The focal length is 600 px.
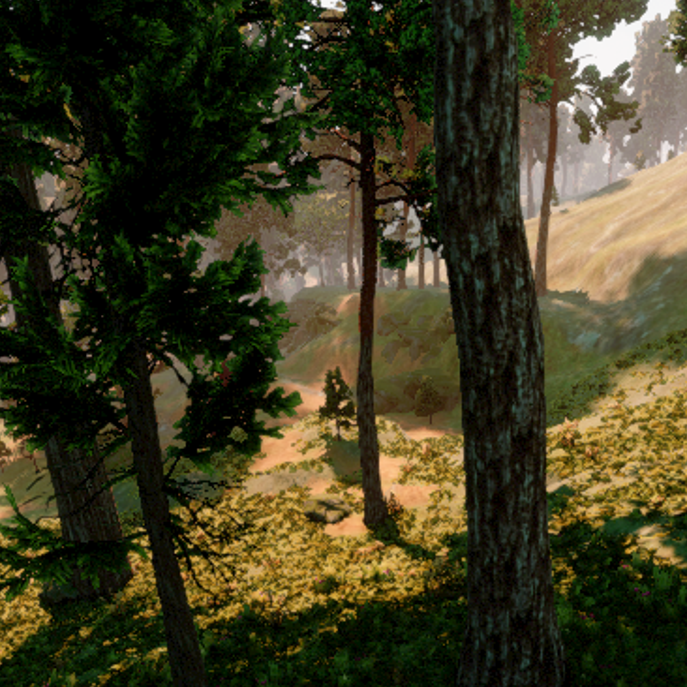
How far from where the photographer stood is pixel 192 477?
28547 millimetres

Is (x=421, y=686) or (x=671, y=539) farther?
(x=671, y=539)

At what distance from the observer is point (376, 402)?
4768 centimetres

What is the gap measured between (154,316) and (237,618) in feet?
27.8

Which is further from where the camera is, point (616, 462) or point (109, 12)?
point (616, 462)

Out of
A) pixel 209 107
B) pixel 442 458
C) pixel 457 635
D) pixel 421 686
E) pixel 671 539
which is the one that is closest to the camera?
pixel 209 107

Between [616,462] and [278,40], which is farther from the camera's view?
[616,462]

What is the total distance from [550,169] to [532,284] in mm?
50164

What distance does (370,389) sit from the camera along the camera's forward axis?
1908 cm

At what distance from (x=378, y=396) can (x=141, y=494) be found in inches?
1595

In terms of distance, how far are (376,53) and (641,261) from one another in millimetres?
41468

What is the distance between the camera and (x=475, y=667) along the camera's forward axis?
6883 mm

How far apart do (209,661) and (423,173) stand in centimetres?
1550

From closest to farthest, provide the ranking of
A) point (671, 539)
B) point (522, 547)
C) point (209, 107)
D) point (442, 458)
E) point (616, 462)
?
point (209, 107) < point (522, 547) < point (671, 539) < point (616, 462) < point (442, 458)

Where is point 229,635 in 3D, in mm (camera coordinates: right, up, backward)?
(-2202, -5706, -11170)

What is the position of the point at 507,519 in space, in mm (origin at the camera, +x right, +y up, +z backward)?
(1796, -1945, -6405)

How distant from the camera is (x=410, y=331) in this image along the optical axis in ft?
174

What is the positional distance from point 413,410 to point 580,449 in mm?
29205

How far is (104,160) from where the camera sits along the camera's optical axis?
707 cm

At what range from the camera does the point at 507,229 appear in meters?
6.07

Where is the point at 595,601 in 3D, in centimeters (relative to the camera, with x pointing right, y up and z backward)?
(383, -395, -878)

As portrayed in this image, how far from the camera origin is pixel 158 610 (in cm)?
1506

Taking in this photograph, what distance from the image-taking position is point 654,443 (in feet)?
53.8
